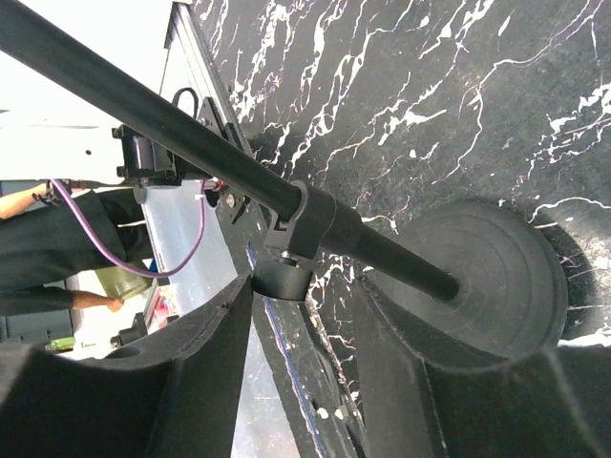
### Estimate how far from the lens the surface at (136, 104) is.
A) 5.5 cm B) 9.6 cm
B)

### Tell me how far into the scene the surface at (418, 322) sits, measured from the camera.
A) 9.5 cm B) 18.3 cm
A)

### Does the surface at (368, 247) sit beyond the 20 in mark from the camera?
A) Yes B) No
B)

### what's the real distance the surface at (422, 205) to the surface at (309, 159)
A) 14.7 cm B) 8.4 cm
A)

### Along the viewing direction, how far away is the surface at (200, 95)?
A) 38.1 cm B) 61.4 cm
B)

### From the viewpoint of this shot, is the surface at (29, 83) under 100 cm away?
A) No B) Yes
B)

